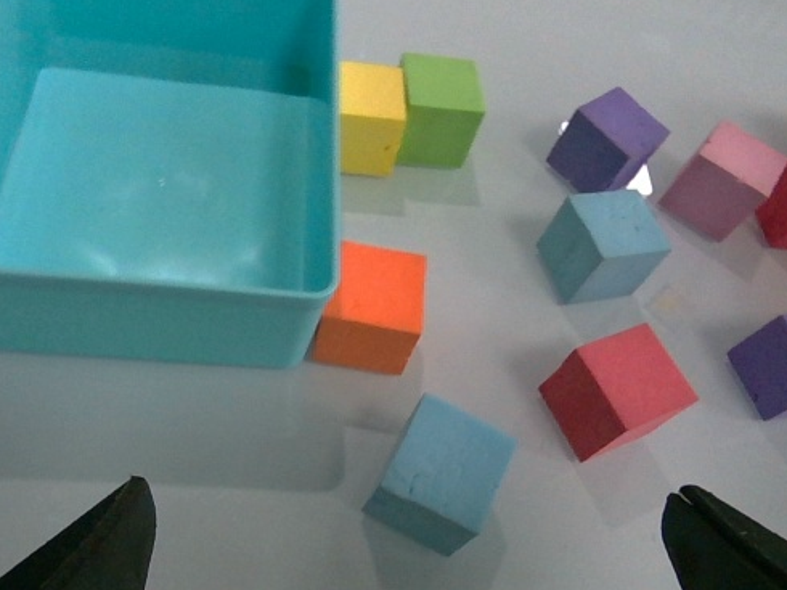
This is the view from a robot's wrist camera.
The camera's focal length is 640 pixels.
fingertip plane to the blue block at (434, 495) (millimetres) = 177
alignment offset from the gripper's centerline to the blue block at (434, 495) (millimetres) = 37 right; 153 down
